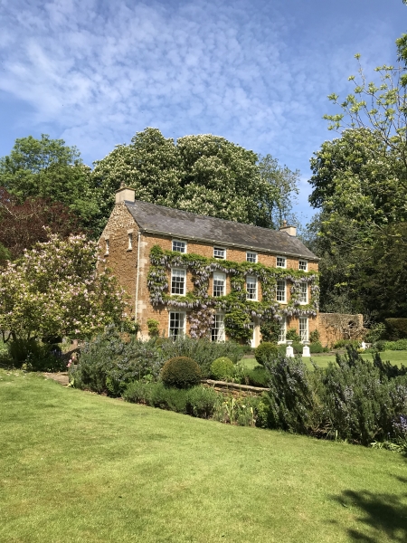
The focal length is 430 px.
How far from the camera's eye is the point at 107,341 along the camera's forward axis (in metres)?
14.6

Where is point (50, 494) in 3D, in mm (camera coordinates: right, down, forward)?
(-1779, 2587, 4988)

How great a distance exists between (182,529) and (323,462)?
10.00 feet

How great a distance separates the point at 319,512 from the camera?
4.78 m

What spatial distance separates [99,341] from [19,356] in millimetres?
5394

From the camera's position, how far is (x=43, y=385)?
13.2 m

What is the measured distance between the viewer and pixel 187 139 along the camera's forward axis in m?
40.3

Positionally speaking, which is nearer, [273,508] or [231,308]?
[273,508]

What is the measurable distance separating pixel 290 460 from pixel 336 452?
1.02 metres

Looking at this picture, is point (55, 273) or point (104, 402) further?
point (55, 273)

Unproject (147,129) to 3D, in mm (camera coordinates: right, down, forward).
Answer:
(-5074, -12912, 39219)

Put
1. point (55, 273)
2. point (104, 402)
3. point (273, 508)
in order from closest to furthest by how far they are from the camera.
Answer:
point (273, 508), point (104, 402), point (55, 273)

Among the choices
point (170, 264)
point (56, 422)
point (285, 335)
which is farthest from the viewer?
point (285, 335)

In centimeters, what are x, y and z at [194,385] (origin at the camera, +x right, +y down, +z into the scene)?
(-23, 300, 1136)

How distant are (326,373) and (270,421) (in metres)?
1.66

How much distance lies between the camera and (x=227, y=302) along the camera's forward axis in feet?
89.6

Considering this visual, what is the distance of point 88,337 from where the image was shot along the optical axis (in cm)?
1767

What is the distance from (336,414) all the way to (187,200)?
31167 mm

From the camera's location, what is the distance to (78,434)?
7766 millimetres

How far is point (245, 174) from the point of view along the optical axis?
41.3m

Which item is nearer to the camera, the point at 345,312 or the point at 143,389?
the point at 143,389

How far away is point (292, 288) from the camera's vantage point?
103 feet

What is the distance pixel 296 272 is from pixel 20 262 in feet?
62.8
